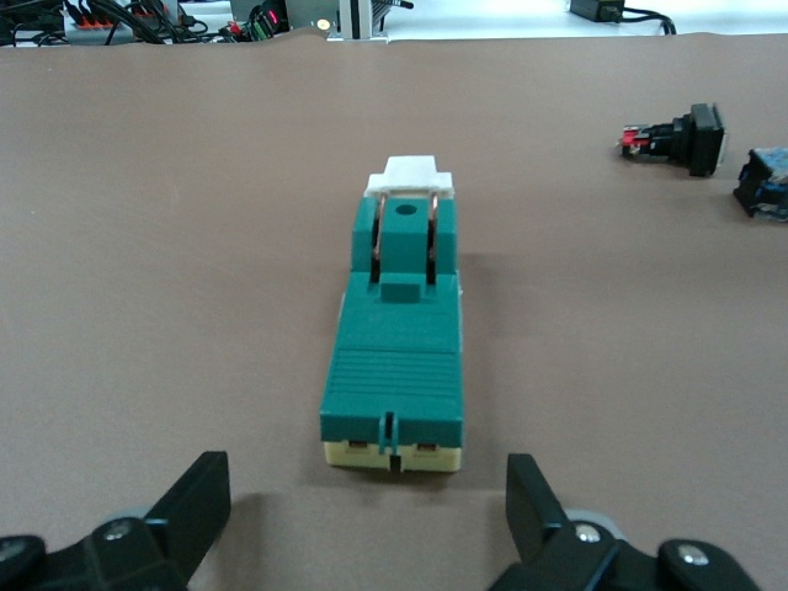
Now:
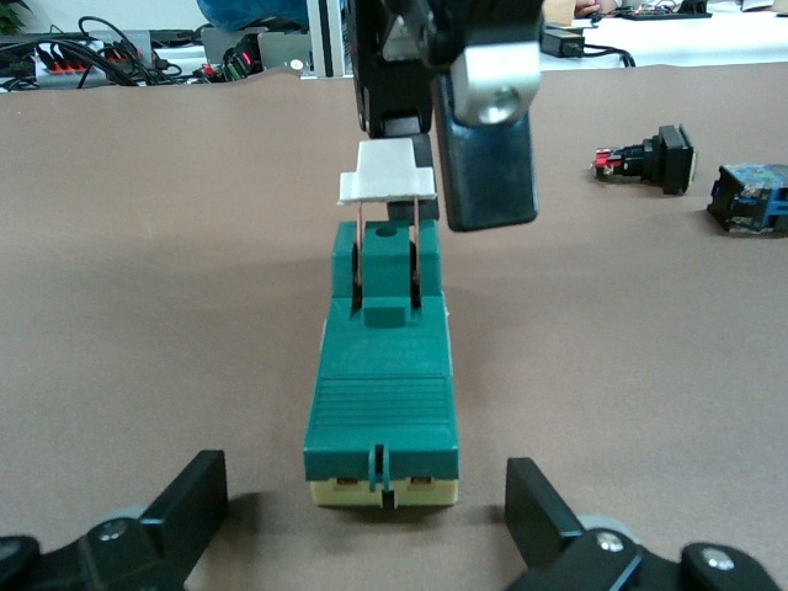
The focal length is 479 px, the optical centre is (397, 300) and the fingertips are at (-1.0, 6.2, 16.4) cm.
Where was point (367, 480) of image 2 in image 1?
[377, 444]
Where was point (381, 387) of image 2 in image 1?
[393, 359]
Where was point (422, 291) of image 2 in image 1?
[438, 269]
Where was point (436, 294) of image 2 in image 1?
[451, 273]
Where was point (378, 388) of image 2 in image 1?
[391, 360]
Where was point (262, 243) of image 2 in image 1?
[287, 211]
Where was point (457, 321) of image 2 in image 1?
[470, 299]
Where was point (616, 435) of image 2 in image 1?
[616, 416]
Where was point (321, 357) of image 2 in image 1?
[339, 328]
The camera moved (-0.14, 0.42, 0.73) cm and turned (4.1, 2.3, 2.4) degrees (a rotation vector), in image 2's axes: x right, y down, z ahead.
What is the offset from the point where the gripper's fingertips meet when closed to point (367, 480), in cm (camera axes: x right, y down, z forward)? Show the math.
In image 1: (377, 444)
Lens distortion: small
Corrected for the turn = (377, 444) rotated by (-4.1, -2.3, -2.4) degrees = (364, 484)
Shift in y = 484 - 480 = 4 px, too small to triangulate
Estimated depth: about 13.5 cm
Right of the camera = (x - centre x) * depth / focal length = (367 - 397) * 13.5 / 479 = -0.8 cm
Down from the camera = (y - centre y) * depth / focal length = (480 - 300) * 13.5 / 479 = 5.1 cm
From the fingertips = (right, down, depth) - fingertips = (-0.8, 5.1, 13.5) - (-1.0, 6.2, 16.4) = (0.2, -1.1, -2.9) cm
Between the fingers? maybe
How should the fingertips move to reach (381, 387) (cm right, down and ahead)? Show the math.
In image 1: (393, 359)
Lens distortion: small
Corrected for the turn = (393, 359) rotated by (-4.1, -2.3, -2.4) degrees = (377, 395)
Shift in y = 395 - 387 = 8 px, too small to triangulate
Estimated depth: about 14.8 cm
Right of the camera = (x - centre x) * depth / focal length = (381 - 397) * 14.8 / 479 = -0.5 cm
Down from the camera = (y - centre y) * depth / focal length = (387 - 300) * 14.8 / 479 = 2.7 cm
From the fingertips = (right, down, depth) - fingertips = (-0.5, 2.7, 14.8) - (-1.0, 6.2, 16.4) = (0.5, -3.5, -1.6) cm
Between the fingers? no
